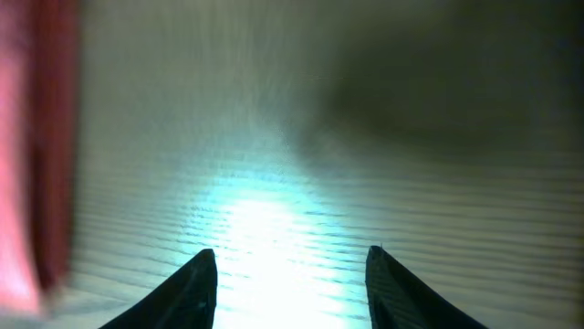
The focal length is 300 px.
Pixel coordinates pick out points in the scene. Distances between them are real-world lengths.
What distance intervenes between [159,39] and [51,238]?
141 mm

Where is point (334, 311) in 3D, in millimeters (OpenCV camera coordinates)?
(25, 81, 162)

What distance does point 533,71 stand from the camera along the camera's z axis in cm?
12.9

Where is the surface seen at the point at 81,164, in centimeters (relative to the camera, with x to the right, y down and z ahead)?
(-12.2, 0.1, 17.2)

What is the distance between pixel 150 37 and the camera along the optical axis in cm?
15.3

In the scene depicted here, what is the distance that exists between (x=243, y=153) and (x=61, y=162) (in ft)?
0.368

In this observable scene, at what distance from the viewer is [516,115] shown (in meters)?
0.133

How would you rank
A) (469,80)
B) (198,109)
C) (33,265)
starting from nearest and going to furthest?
1. (469,80)
2. (198,109)
3. (33,265)

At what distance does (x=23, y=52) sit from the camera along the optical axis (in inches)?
6.43

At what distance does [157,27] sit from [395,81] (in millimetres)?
123

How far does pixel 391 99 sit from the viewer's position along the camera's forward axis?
140 mm

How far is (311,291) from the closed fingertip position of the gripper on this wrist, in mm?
78

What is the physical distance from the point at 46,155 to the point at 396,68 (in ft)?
0.661

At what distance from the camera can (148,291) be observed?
0.179m

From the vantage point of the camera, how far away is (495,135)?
136mm

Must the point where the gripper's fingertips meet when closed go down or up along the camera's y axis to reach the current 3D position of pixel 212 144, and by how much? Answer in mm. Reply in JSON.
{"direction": "up", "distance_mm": 45}

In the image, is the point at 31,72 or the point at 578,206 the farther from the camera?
the point at 31,72

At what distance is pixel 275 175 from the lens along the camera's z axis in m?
0.155

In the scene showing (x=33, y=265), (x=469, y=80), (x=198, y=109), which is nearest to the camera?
(x=469, y=80)

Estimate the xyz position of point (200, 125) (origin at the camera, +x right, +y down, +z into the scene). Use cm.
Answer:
(-4.7, -2.0, 15.7)

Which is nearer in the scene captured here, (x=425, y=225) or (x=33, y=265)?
(x=425, y=225)

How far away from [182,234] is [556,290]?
0.194 m

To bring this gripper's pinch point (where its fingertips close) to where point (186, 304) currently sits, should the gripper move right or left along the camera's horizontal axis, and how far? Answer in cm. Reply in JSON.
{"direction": "left", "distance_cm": 2.4}

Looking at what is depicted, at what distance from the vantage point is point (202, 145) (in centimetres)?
15.9

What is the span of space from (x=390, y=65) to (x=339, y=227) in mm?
83

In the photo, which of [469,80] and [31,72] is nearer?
[469,80]

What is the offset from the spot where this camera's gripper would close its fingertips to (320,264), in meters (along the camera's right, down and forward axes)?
(0.017, 0.020, 0.064)
